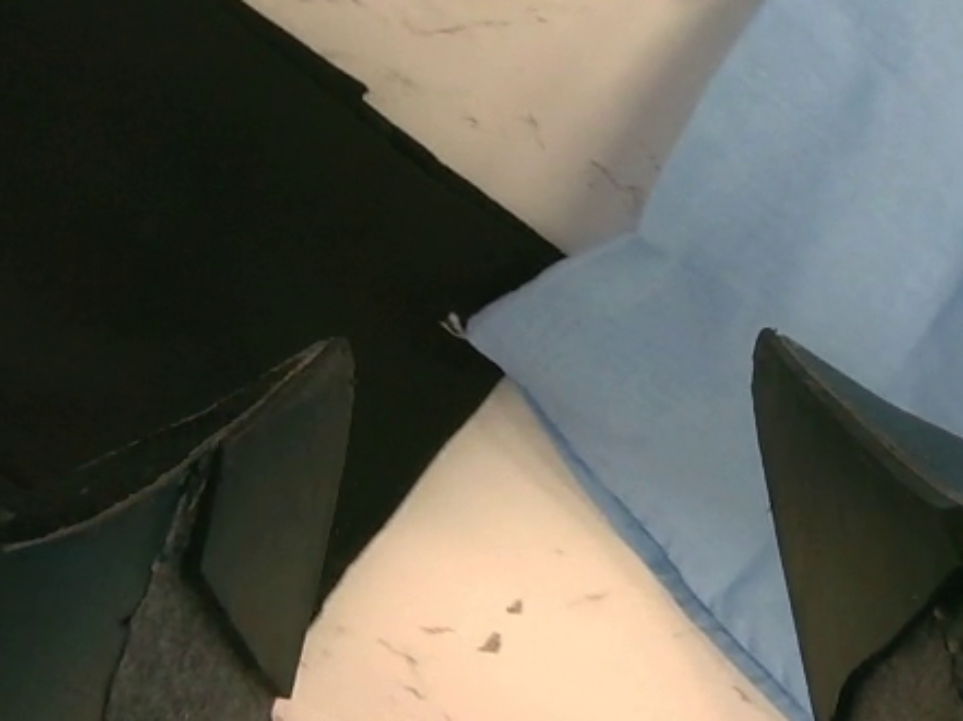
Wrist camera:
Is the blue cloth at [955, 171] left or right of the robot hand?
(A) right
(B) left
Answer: A
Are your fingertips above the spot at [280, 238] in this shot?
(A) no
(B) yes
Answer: A
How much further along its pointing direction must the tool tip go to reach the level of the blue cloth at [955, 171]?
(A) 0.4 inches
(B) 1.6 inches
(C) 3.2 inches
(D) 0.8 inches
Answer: C
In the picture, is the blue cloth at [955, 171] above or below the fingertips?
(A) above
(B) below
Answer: A
